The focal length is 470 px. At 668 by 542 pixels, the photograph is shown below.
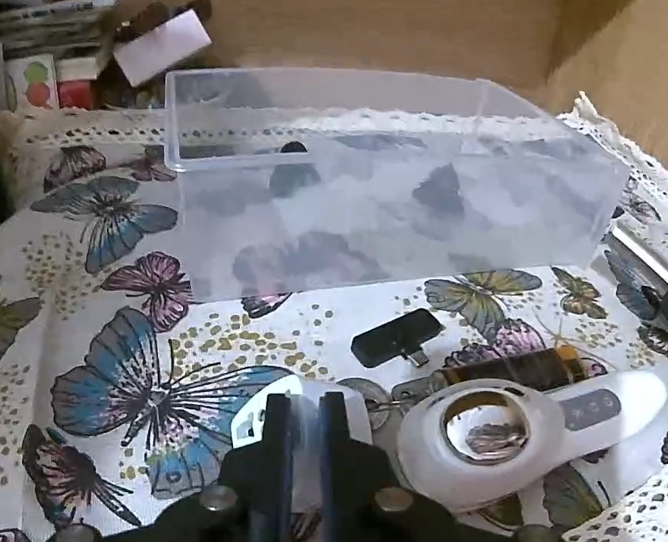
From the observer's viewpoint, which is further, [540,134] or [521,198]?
[540,134]

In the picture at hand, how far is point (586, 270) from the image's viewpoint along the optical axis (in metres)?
0.281

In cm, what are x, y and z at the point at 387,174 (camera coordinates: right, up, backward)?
(2.3, 4.1, -19.7)

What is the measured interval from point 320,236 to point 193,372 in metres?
0.082

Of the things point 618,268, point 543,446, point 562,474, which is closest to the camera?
point 543,446

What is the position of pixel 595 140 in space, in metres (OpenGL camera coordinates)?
(0.305, 0.153, -0.468)

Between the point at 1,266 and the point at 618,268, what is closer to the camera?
the point at 1,266

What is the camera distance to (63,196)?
25.8 centimetres

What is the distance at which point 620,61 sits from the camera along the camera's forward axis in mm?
417

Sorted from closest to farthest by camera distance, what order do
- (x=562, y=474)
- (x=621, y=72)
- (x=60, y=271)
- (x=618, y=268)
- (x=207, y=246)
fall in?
1. (x=562, y=474)
2. (x=207, y=246)
3. (x=60, y=271)
4. (x=618, y=268)
5. (x=621, y=72)

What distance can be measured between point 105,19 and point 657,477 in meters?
0.417

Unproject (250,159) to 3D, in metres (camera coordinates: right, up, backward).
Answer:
(-0.031, 0.043, -0.174)

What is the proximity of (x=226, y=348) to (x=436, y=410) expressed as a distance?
9.4cm

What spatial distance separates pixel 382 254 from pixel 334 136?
19.2 cm

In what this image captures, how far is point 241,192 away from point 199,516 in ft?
0.440

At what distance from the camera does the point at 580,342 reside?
224 mm

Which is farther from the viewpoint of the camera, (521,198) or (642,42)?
(642,42)

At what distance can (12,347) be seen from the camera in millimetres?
171

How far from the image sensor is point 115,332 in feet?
0.620

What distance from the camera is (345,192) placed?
19.8 centimetres

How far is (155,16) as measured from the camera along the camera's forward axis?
1.000 ft

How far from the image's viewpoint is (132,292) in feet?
0.694

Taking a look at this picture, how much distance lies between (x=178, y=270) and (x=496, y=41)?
46.7cm
